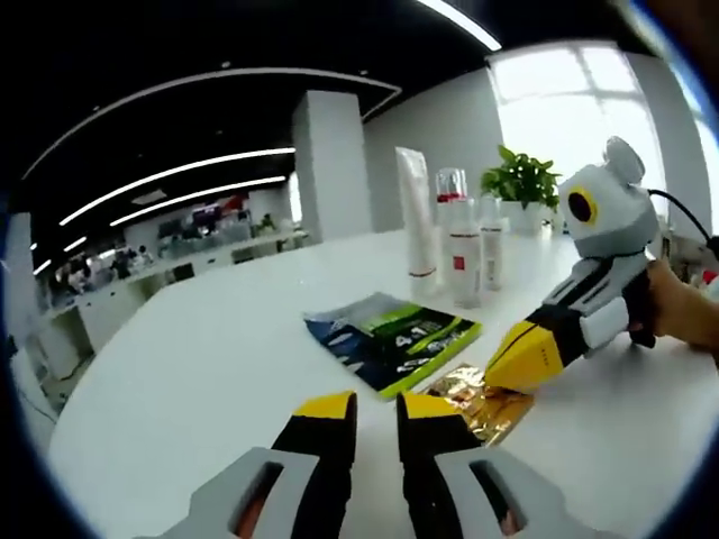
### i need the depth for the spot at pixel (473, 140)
Roughly 209cm.

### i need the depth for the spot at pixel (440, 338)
Roughly 20cm.

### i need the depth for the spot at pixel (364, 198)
Roughly 280cm.

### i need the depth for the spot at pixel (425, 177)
Roughly 27cm.

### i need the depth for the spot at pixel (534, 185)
Roughly 71cm.

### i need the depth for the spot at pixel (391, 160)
Roughly 313cm.

